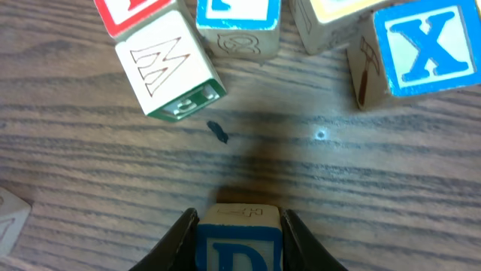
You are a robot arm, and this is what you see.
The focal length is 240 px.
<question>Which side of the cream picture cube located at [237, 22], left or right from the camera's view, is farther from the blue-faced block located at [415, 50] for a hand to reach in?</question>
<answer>left</answer>
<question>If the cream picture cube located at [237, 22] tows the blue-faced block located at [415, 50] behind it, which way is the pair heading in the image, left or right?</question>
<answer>left</answer>
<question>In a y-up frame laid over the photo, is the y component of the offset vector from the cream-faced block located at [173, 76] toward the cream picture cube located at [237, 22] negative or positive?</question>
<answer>positive</answer>
